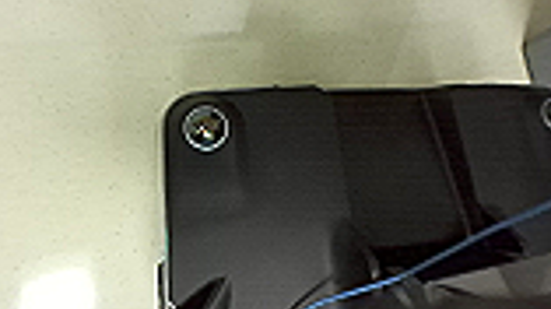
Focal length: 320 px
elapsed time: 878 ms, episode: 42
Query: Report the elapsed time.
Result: 878 ms
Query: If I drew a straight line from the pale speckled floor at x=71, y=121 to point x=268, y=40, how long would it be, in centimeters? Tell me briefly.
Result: approx 45.1 centimetres
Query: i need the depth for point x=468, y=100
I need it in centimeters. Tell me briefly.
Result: It's roughly 48.1 centimetres from the lens.
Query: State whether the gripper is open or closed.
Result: I can't tell, because no gripper jaws can be clearly made out in this view.
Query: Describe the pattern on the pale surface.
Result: Fine, faint speckles
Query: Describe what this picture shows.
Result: A glossy black object with rounded corners and a shiny round metallic fitting near one corner sits against a pale, speckled surface, with a thin blue line like a cable crossing the lower right.
